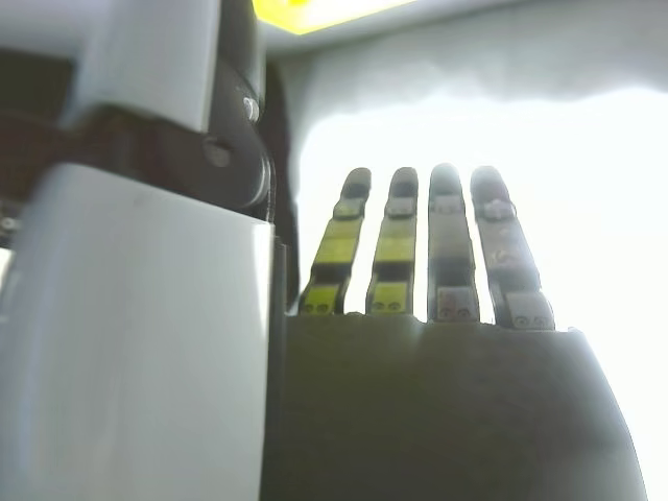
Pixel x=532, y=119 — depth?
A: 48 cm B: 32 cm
B

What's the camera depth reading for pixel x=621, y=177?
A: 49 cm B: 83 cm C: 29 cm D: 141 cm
C

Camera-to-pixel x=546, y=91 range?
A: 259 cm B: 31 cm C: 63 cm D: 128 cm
B

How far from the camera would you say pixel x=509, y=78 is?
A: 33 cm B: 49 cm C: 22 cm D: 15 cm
A

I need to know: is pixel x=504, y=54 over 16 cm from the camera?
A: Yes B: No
A

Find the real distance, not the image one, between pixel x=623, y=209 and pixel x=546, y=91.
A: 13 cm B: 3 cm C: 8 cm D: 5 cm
A

